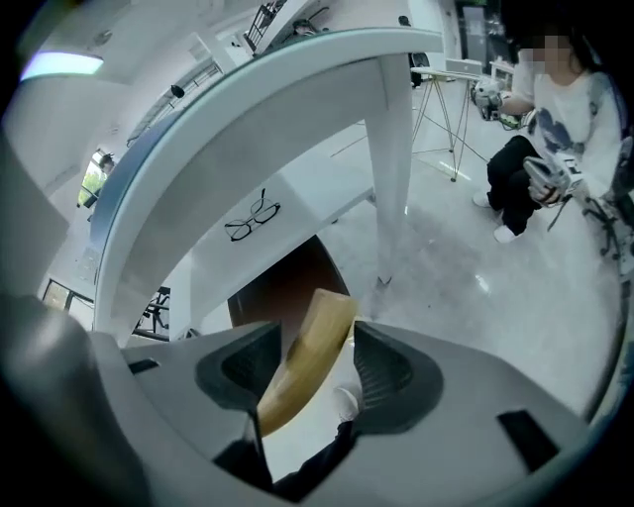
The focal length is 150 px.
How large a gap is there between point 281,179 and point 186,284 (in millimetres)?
403

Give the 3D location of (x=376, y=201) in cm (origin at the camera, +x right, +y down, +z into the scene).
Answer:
(11.1, -9.4, 26.1)

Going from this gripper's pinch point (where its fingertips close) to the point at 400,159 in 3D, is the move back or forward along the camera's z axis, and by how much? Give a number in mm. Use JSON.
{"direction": "forward", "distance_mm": 56}

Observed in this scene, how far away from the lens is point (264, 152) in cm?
9.0

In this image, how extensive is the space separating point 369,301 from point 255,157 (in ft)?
2.408

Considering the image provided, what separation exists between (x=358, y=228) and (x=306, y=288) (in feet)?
1.992

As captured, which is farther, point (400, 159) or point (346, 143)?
point (346, 143)

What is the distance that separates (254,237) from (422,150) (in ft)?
4.759

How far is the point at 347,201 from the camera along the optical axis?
24.8 cm

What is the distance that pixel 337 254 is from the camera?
859 mm

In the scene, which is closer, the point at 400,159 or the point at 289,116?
the point at 289,116

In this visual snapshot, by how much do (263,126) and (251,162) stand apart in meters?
0.027

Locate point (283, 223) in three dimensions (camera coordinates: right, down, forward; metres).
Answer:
(-0.066, -0.056, 0.285)

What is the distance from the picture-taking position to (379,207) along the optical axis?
0.877 feet

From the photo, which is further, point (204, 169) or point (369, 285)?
point (369, 285)

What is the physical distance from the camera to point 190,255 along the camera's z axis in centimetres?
40.7

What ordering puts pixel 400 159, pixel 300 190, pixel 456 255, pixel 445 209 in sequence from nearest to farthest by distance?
pixel 400 159 → pixel 300 190 → pixel 456 255 → pixel 445 209

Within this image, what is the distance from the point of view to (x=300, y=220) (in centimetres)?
27.0

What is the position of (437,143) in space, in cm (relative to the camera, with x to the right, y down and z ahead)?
(105.0, -95.5, 92.4)

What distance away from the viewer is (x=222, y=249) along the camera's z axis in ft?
1.097

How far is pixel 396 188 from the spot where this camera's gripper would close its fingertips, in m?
0.215

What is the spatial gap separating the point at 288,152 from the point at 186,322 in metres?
0.437

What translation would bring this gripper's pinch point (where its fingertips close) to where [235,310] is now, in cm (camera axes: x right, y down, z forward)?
(-27.1, 14.5, 34.4)

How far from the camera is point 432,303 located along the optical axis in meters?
0.566

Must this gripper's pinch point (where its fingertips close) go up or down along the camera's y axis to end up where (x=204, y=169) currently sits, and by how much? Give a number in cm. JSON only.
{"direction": "up", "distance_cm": 10.3}

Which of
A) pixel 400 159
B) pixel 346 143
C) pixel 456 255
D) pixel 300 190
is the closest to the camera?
pixel 400 159

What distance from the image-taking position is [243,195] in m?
0.113
